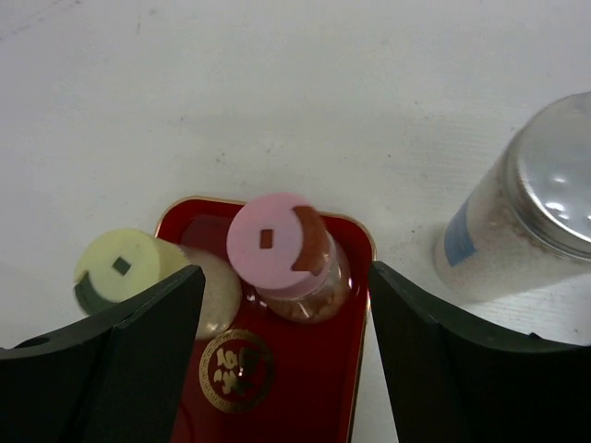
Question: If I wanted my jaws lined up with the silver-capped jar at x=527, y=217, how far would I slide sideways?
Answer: Right by 3.3 inches

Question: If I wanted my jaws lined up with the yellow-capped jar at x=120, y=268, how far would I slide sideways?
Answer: Left by 3.2 inches

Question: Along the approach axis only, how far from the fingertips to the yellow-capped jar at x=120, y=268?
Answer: 0.6 inches

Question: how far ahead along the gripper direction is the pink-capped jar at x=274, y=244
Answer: 0.8 inches

